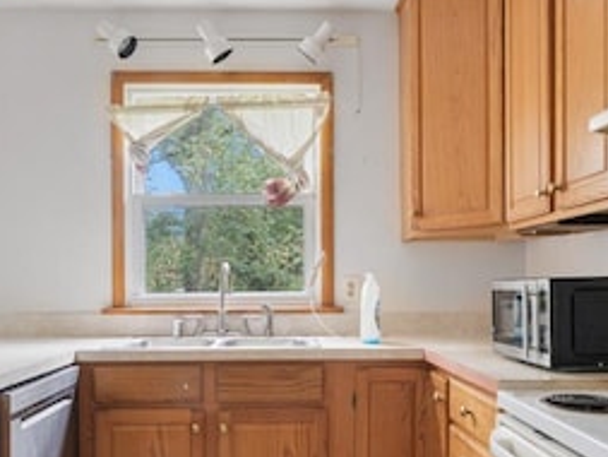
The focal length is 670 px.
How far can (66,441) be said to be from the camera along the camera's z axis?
7.09 feet

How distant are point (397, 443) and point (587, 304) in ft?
2.98

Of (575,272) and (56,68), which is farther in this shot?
(56,68)

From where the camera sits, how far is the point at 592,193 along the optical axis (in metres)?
1.78

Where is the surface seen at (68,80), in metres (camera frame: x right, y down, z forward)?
(-1.03, -0.63, 3.03)

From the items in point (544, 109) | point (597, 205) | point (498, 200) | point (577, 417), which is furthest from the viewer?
point (498, 200)

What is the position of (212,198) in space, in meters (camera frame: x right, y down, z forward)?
(-0.41, -0.12, 3.05)

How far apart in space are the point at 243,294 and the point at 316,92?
3.13 ft

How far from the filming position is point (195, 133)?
3069 mm

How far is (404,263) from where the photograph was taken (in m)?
2.98

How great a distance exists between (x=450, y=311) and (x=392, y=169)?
0.68 metres

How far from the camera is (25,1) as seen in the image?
9.73 ft

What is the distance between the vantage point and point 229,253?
302cm

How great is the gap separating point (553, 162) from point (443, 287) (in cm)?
106

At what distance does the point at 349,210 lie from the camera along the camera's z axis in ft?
9.85

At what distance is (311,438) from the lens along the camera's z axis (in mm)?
2316

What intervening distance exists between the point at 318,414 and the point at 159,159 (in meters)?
1.39

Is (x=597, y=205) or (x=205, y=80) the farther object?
(x=205, y=80)

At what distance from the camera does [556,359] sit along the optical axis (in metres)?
1.73

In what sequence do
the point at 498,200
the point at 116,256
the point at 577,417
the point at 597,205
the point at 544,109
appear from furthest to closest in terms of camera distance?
the point at 116,256
the point at 498,200
the point at 544,109
the point at 597,205
the point at 577,417

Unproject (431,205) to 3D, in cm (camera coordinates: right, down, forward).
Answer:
(50, -8, 266)

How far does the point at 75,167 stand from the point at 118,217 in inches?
11.4

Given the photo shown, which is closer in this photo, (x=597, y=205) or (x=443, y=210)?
(x=597, y=205)
